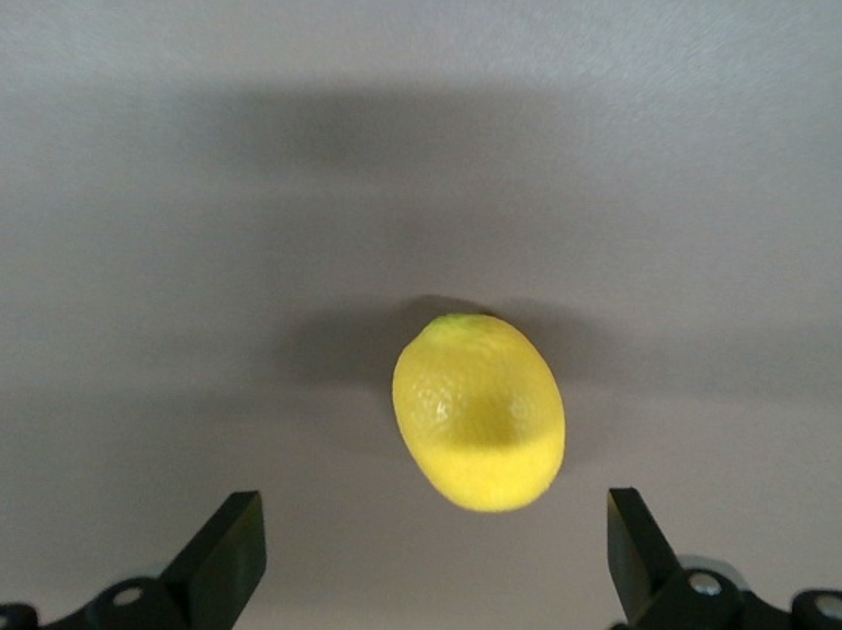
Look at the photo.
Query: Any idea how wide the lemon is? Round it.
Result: 7 cm
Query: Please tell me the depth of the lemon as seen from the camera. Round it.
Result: 22 cm
